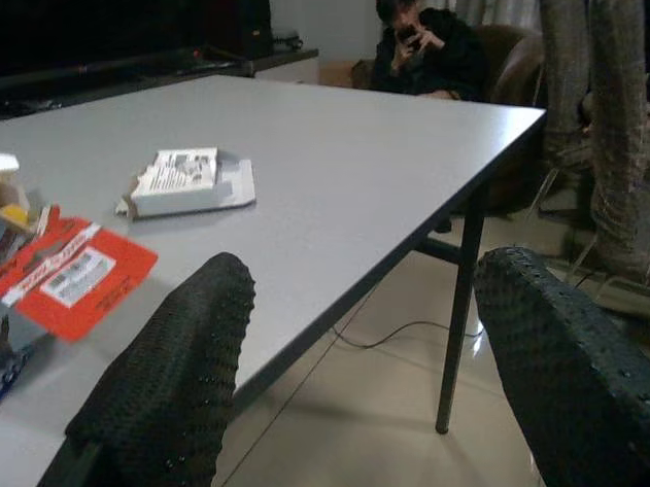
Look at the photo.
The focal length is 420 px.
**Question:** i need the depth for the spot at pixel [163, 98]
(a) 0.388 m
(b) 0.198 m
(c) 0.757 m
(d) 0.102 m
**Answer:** c

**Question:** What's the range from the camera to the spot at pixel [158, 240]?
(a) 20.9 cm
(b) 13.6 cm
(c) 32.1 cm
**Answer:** c

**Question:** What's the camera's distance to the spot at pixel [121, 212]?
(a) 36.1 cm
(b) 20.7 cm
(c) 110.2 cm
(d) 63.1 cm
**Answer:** a

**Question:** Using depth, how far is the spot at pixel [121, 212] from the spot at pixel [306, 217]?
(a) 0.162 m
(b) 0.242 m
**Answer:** a

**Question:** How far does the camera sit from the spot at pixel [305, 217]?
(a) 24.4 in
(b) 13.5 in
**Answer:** b

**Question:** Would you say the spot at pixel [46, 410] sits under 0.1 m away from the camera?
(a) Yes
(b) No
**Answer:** b

